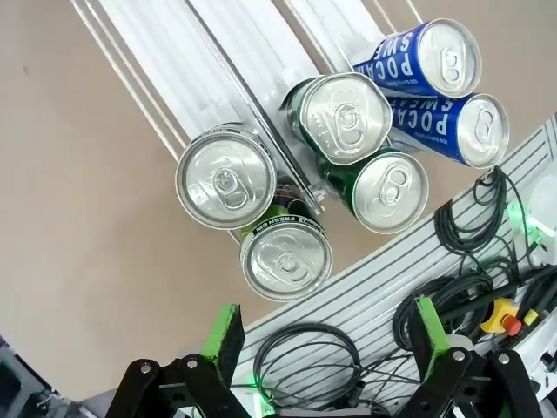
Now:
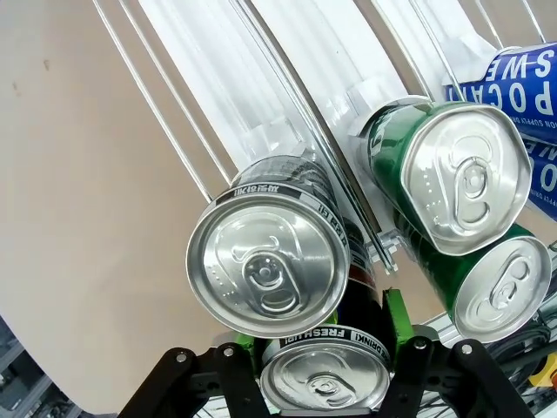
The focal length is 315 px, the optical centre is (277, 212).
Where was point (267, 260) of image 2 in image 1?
[225, 174]
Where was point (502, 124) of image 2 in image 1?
[365, 82]
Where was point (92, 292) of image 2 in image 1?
[73, 270]
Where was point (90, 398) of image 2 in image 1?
[75, 384]
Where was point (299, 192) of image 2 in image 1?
[240, 131]
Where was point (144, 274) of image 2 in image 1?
[119, 244]
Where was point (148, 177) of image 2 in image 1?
[120, 158]
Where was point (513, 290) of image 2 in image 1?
[397, 192]
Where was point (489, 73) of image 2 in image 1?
[376, 54]
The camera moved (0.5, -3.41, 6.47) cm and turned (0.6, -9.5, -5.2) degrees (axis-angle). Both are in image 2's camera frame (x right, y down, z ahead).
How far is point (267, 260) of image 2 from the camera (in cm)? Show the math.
In image 1: (225, 174)
Lens distortion: small
With the camera's turn undone = (225, 174) rotated by (-0.6, 9.5, 5.2) degrees = (281, 176)
Disparity in y = 176 - 260 = -84 px
Pixels from centre = 176 - 212 = -36 px
Depth = (focal length * move down - pixels from centre * move ahead) / disparity = (315 * (-3.41) - (-36) * 6.47) / (-84) = (-1074.15 - (-232.92)) / (-84) = -841.23 / (-84) = 10.0 cm
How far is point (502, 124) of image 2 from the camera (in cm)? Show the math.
In image 1: (365, 82)
Lens distortion: too large to triangulate
Depth: about 8.3 cm
